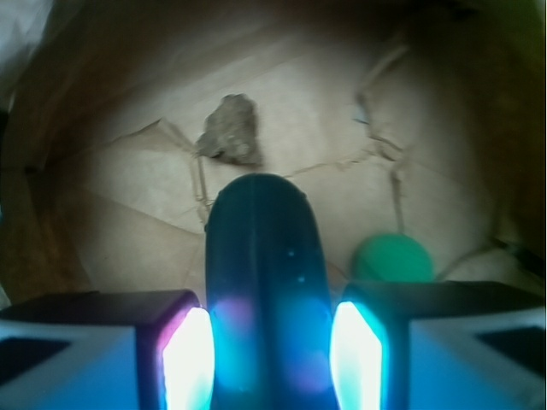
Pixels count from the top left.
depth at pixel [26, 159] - 135 mm
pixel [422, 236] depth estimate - 166 mm
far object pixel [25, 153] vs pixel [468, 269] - pixel [468, 269]
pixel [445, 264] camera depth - 167 mm
